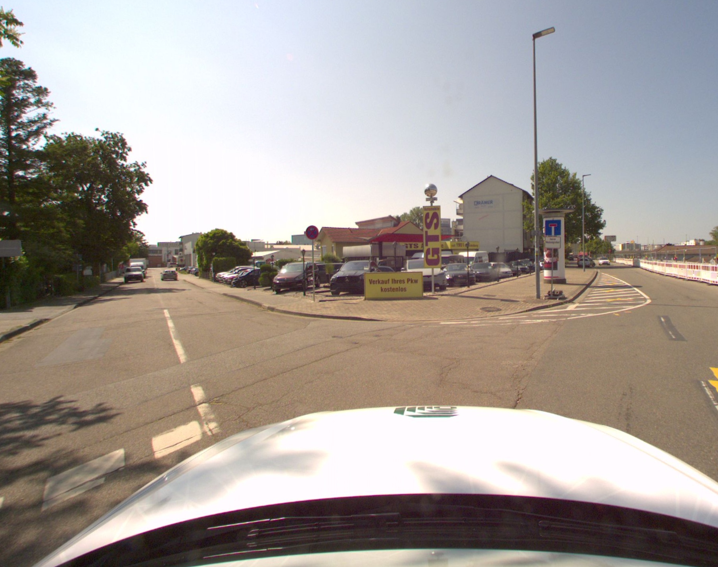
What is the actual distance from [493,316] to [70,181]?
36.4 metres

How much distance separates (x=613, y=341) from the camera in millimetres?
6548

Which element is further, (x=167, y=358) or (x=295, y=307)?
(x=295, y=307)

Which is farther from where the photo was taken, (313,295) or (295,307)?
(313,295)

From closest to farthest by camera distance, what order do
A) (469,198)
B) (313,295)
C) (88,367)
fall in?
(88,367), (313,295), (469,198)

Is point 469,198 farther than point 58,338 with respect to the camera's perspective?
Yes

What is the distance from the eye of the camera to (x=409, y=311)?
42.1 feet

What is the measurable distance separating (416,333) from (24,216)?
96.1 feet

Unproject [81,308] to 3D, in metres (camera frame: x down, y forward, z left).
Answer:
(1.04, 19.69, 12.18)

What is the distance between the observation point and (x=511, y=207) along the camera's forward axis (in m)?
58.9

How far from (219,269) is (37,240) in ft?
70.8

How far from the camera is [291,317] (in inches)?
515

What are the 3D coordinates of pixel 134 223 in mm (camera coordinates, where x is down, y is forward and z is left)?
(-5536, 38407, 19788)

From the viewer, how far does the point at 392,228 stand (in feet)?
192

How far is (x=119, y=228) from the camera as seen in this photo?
36.7m

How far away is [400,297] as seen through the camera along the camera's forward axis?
15.6 meters

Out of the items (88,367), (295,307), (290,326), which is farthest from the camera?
(295,307)

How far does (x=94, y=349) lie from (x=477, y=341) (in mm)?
7695

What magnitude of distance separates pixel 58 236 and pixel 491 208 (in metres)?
53.1

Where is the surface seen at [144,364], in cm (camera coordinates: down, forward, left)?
(131, 719, 347)

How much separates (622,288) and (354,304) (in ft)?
43.6

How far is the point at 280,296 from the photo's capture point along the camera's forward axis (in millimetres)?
20608

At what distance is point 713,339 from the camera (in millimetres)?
6056
